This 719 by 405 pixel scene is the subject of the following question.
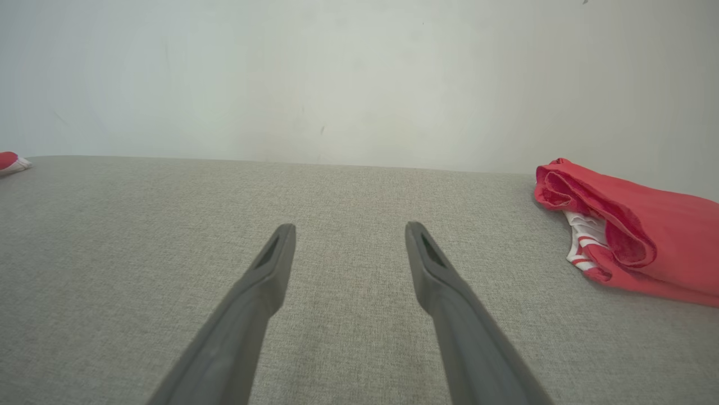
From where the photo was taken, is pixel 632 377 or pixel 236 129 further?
pixel 236 129

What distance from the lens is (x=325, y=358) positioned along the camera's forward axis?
0.147 m

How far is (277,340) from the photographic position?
154mm

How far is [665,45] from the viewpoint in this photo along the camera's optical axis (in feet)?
1.206

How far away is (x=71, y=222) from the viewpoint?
0.225m

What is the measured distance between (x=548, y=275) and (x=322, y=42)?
43.5 cm

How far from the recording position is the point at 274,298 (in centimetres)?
8.6

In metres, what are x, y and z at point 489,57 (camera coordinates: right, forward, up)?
(0.190, 0.406, 0.249)

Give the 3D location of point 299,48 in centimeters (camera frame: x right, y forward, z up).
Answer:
(-10.0, 42.8, 27.6)

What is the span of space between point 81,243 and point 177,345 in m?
0.140

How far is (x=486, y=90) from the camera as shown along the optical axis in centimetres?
43.0

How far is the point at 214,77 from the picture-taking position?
0.466 meters

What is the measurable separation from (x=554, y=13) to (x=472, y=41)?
112 millimetres

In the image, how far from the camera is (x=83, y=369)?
0.136 m

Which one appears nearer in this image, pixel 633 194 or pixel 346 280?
pixel 346 280

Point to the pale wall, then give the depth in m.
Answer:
[336, 72], 0.441 m

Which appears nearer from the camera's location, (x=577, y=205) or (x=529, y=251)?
(x=529, y=251)

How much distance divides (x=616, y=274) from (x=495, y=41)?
369 millimetres
